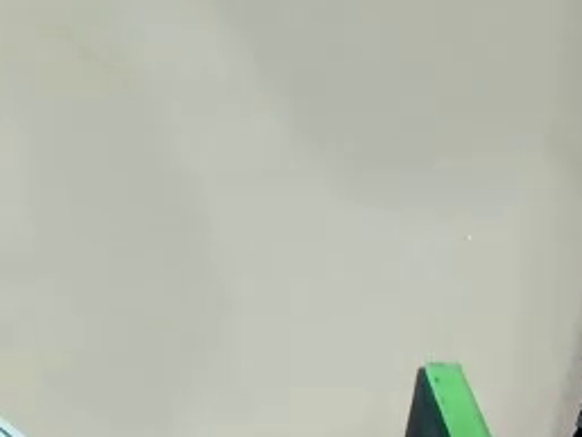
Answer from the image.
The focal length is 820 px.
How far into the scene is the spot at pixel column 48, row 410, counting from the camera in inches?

approx. 17.9 in

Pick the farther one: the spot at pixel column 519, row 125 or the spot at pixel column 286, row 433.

the spot at pixel column 286, row 433

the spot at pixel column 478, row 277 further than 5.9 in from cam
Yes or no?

yes

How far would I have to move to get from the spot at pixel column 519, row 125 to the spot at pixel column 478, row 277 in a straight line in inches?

approx. 2.2 in

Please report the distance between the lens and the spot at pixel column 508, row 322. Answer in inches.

approx. 11.1 in

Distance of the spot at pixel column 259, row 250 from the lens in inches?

approx. 13.4 in

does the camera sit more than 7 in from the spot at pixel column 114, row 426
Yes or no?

yes

